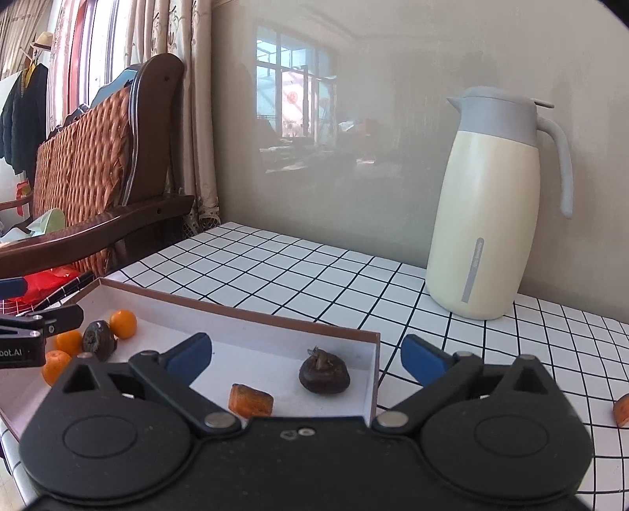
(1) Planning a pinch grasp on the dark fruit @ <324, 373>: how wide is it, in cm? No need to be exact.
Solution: 4 cm
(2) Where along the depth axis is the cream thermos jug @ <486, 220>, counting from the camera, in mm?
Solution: 271 mm
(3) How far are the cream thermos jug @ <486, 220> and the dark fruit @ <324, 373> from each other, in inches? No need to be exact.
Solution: 9 in
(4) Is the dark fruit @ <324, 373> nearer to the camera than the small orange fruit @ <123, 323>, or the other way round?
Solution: the dark fruit
